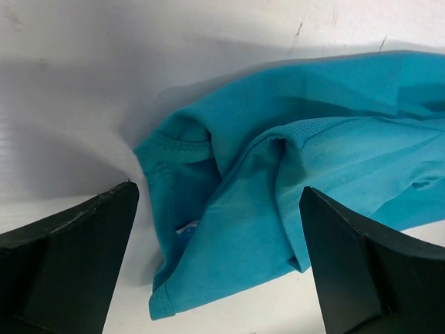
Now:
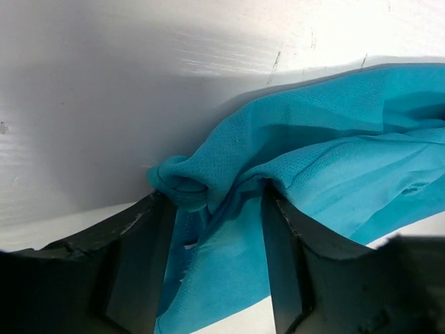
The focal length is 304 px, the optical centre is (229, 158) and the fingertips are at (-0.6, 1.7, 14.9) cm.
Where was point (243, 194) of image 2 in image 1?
[255, 157]
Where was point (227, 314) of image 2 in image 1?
[234, 290]
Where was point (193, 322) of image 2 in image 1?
[199, 289]
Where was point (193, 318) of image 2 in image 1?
[199, 284]
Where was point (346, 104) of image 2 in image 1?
[363, 82]
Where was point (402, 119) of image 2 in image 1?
[417, 108]
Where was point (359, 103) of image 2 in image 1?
[375, 83]
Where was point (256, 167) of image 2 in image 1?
[269, 130]
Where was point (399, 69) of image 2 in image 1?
[416, 56]
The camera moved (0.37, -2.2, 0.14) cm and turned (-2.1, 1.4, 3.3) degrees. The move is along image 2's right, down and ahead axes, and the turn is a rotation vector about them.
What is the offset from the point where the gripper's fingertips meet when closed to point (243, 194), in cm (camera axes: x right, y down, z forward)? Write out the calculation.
In image 1: (255, 157)
Lens distortion: small
Corrected for the turn = (255, 157) rotated by (2.1, -1.4, -3.3) degrees = (247, 145)
Parallax in y = 145 - 194 = -49 px
Pixels from centre = 145 - 158 = -13 px
Depth = (focal length * move down - pixels from centre * move ahead) / parallax = (304 * (-2.2) - (-13) * 0.14) / (-49) = (-668.8 - (-1.82)) / (-49) = -666.98 / (-49) = 13.6 cm
Right of the camera = (x - centre x) * depth / focal length = (243 - 229) * 13.6 / 304 = 0.6 cm
Down from the camera = (y - centre y) * depth / focal length = (194 - 158) * 13.6 / 304 = 1.6 cm
From the fingertips = (right, down, depth) - fingertips = (0.6, 1.6, 13.6) - (-0.6, 1.7, 14.9) = (1.2, -0.1, -1.3) cm
Between the fingers? maybe
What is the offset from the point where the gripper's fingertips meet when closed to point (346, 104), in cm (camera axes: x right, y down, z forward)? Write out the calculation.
In image 1: (363, 82)
Lens distortion: small
Corrected for the turn = (363, 82) rotated by (2.1, -1.4, -3.3) degrees = (351, 63)
Parallax in y = 63 - 104 = -41 px
Pixels from centre = 63 - 158 = -95 px
Depth = (focal length * move down - pixels from centre * move ahead) / parallax = (304 * (-2.2) - (-95) * 0.14) / (-41) = (-668.8 - (-13.3)) / (-41) = -655.5 / (-41) = 16.0 cm
Right of the camera = (x - centre x) * depth / focal length = (346 - 229) * 16.0 / 304 = 6.2 cm
Down from the camera = (y - centre y) * depth / focal length = (104 - 158) * 16.0 / 304 = -2.8 cm
From the fingertips = (right, down, depth) - fingertips = (6.2, -2.8, 16.0) - (-0.6, 1.7, 14.9) = (6.8, -4.5, 1.1) cm
Between the fingers? no
